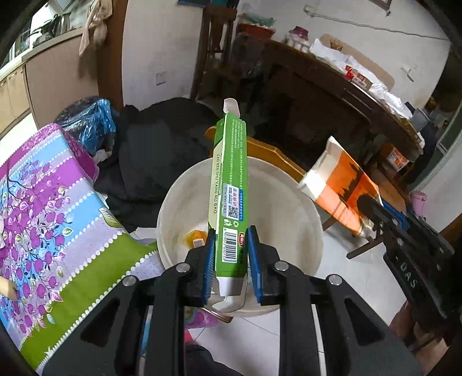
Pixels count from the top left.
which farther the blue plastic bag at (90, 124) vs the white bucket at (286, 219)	the blue plastic bag
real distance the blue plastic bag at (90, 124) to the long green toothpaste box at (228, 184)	893 mm
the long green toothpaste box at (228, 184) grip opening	28 mm
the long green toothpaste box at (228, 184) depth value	130 mm
